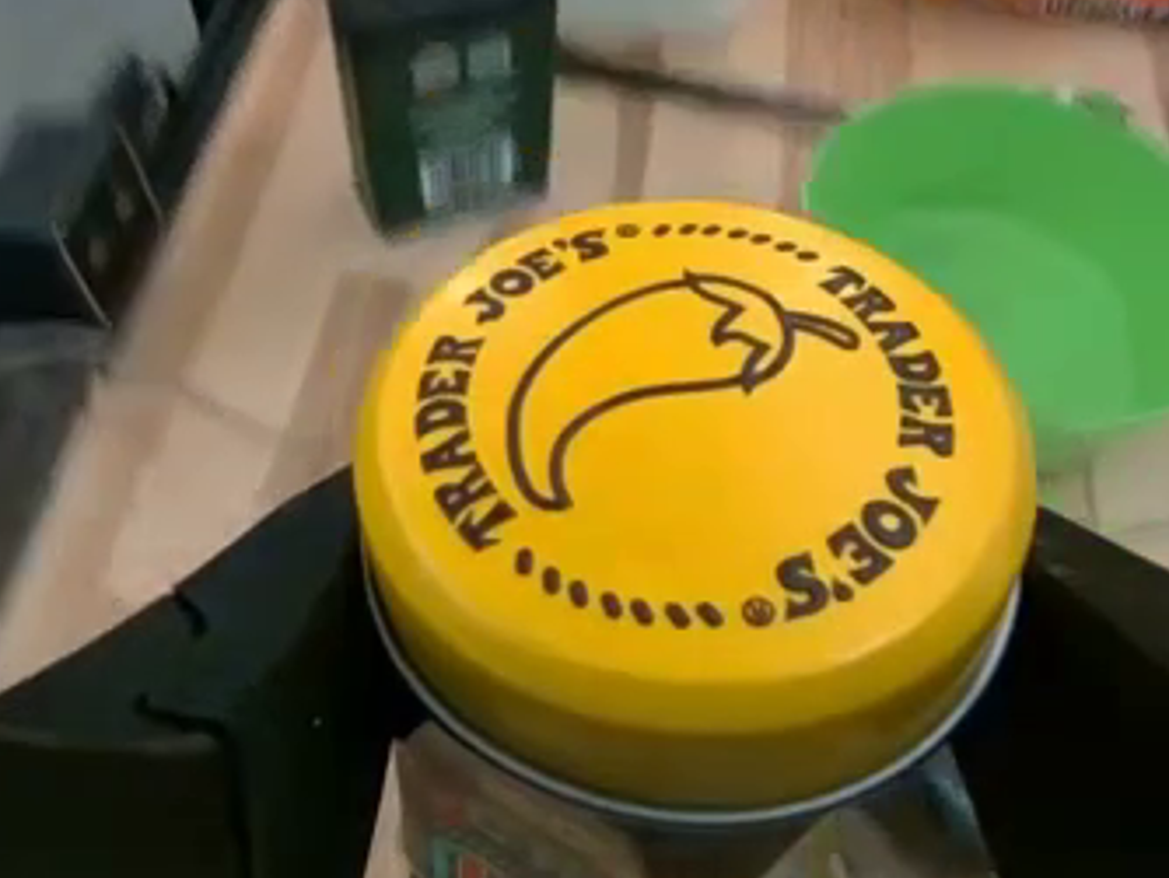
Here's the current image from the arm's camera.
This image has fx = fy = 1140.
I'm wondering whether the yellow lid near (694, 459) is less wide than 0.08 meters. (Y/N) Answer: Y
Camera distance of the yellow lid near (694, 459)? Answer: 0.076 meters
